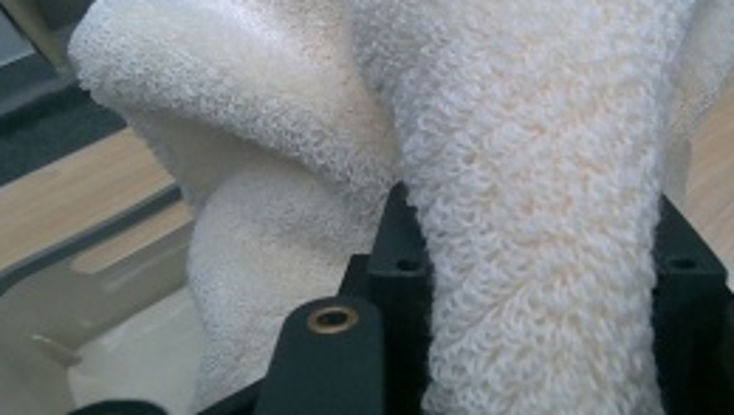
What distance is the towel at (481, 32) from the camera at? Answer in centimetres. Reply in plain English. The camera is separated from the towel at (481, 32) by 8.6 centimetres.
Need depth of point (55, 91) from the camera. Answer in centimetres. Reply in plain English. Judging by eye, point (55, 91) is 147.2 centimetres from the camera.
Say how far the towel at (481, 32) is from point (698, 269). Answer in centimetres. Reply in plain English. The 3D distance between the towel at (481, 32) and point (698, 269) comes to 4.4 centimetres.
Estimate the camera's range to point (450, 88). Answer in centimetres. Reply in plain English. Point (450, 88) sits 8.6 centimetres from the camera.
